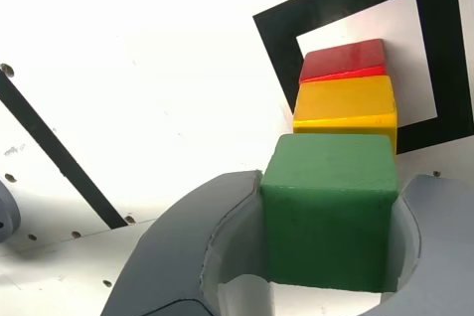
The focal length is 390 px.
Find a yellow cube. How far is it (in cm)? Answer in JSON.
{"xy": [350, 105], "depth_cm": 15.7}
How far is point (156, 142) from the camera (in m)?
0.270
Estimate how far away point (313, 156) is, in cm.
12.0
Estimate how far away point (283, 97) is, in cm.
23.3
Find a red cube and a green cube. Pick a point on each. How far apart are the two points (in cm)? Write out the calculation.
Red cube: pixel (354, 61), depth ≈ 18.6 cm
Green cube: pixel (330, 185), depth ≈ 10.5 cm
Offset in the image plane ≈ 7.0 cm
Depth offset = 18.6 - 10.5 = 8.1 cm
Distance = √(offset in the image plane² + depth offset²) = √(7.0² + 8.1²) = 10.7 cm
